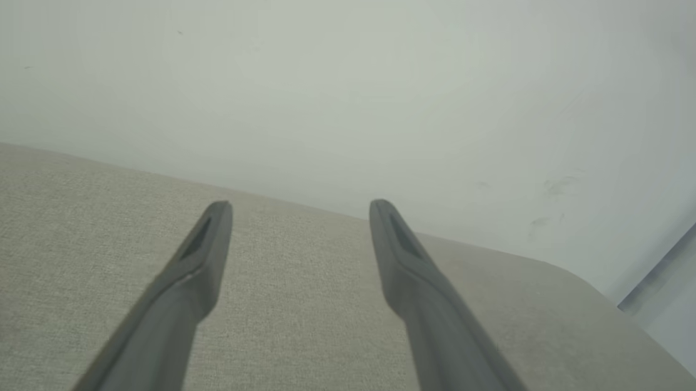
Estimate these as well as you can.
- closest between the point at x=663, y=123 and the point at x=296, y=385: point at x=296, y=385
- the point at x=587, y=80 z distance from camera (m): 0.725
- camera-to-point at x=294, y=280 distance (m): 0.343
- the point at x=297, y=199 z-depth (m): 0.682
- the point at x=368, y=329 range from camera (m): 0.325
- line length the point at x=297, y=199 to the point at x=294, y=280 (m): 0.351
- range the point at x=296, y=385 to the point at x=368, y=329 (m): 0.095
